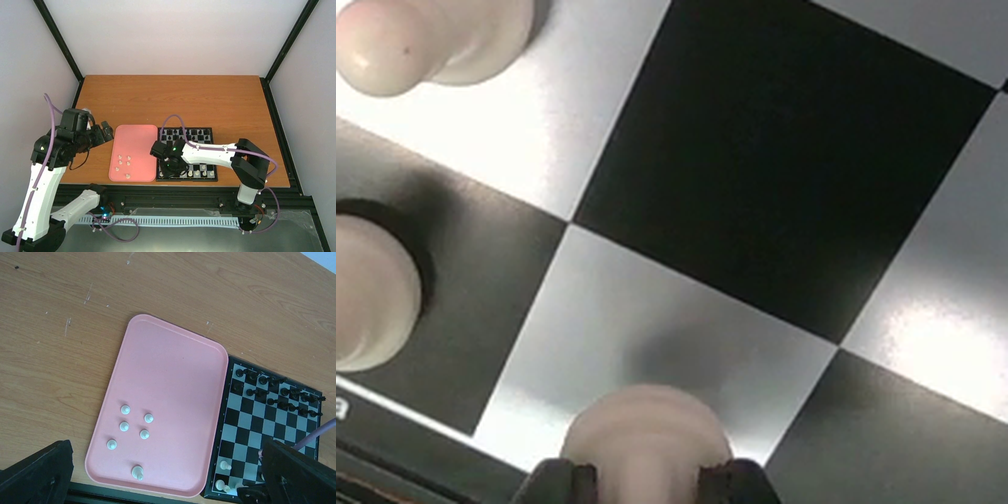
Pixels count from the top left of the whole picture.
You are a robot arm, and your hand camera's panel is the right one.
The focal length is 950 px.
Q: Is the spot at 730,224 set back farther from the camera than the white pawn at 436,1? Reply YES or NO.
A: YES.
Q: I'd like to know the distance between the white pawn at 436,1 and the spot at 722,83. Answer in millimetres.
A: 29 millimeters.
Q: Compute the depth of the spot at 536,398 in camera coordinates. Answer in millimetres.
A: 110 millimeters.
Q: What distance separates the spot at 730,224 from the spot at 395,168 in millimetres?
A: 36 millimeters.
